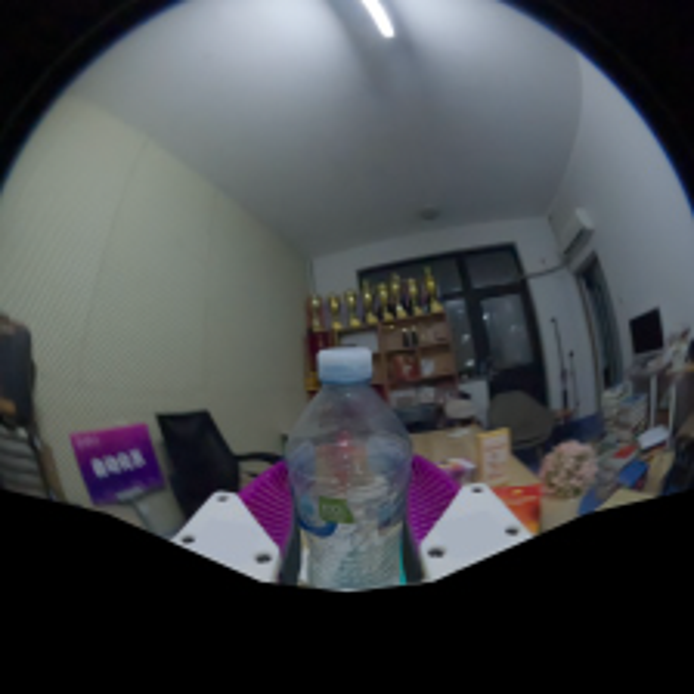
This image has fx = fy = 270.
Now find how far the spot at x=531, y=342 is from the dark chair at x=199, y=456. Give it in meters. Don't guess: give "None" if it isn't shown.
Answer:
3.69 m
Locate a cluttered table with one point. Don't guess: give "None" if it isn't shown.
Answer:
x=512, y=466
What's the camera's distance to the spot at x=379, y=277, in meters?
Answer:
3.64 m
